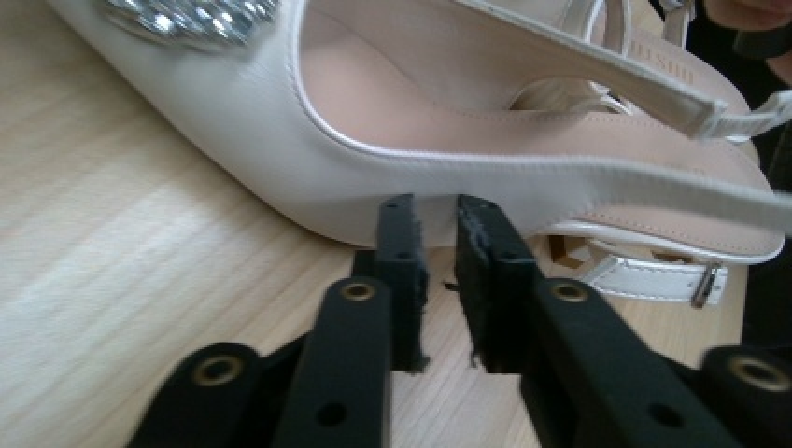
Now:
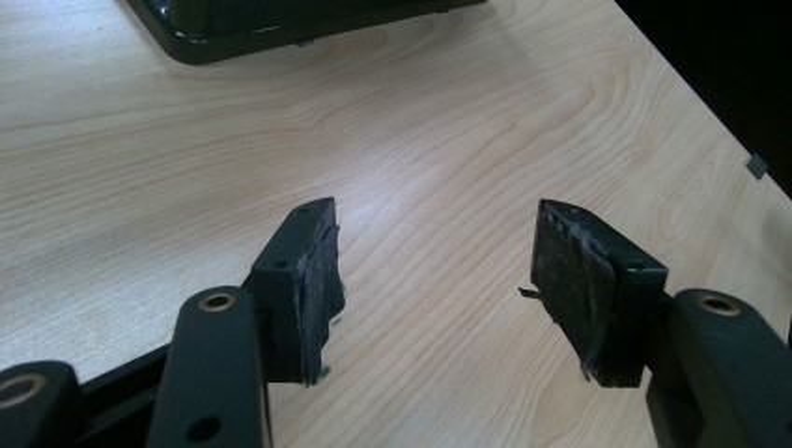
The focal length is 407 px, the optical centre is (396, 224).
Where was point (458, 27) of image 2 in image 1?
out of view
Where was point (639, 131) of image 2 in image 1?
hidden
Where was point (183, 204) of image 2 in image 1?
out of view
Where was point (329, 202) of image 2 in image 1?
on the gripper
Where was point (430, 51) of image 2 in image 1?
out of view
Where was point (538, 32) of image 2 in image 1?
out of view
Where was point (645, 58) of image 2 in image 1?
out of view
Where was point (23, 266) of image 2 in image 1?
out of view
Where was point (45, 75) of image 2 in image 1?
out of view
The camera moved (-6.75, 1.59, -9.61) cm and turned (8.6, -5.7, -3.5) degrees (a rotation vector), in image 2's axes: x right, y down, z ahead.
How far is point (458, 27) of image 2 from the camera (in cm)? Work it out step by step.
Match in image 1: out of view, so can't triangulate
Depth by eye ≈ 29.9 cm
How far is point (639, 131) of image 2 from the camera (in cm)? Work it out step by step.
Match in image 1: hidden, so can't triangulate
Depth by eye ≈ 35.7 cm
